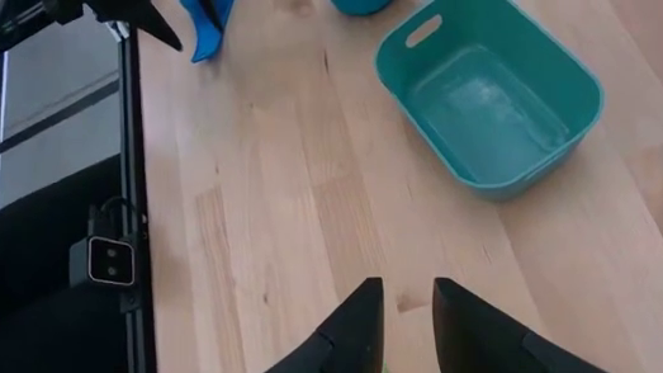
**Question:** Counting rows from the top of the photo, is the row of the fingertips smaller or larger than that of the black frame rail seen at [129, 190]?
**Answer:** larger

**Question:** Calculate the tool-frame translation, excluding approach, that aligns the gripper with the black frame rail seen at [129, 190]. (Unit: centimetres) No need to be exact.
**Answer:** left: 28, then down: 6

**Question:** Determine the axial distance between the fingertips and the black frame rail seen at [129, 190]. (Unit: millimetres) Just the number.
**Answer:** 329

